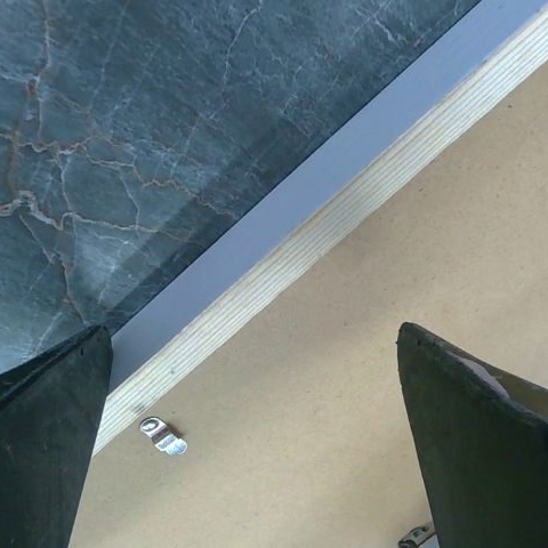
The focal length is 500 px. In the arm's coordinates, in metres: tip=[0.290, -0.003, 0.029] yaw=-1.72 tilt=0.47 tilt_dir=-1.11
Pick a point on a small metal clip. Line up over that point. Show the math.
Small metal clip: at (164, 440)
Spot straight below the gripper: (241, 318)
Gap right in the picture ≈ -0.030 m
Gap up in the picture ≈ -0.049 m
Picture right, in the arm's axes = (cos(yaw), sin(yaw)) = (cos(-1.72), sin(-1.72)) = (-0.149, -0.989)
Picture up, in the arm's axes = (-sin(yaw), cos(yaw)) = (0.989, -0.149)
Move = gap right × picture right + gap up × picture up = -0.030 × (-0.149, -0.989) + (-0.049) × (0.989, -0.149) = (-0.044, 0.037) m
Target = tip + move = (0.290, -0.003) + (-0.044, 0.037) = (0.246, 0.034) m
Length of the move = √((-0.044)² + 0.037²) = 0.057 m
Lined up to begin with (within 0.02 m)? 0.057 ≥ 0.02, so no
